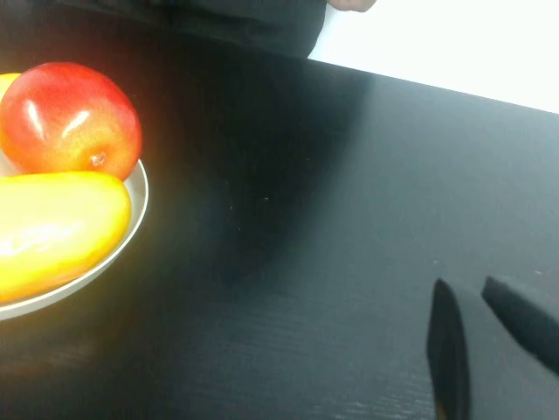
<question>Tell which is farther away: the spot at <148, 80> or the spot at <37, 365>.</question>
<answer>spot at <148, 80></answer>
<question>Tell which is farther away: the spot at <266, 406> or the spot at <190, 63>.</question>
<answer>spot at <190, 63></answer>
<question>Tell which is farther away: the spot at <489, 161> or the spot at <330, 344>.</question>
<answer>spot at <489, 161></answer>
<question>Let me know whether the spot at <482, 265> is farther from the camera than 58 centimeters. (Y/N)</question>
<answer>N.</answer>
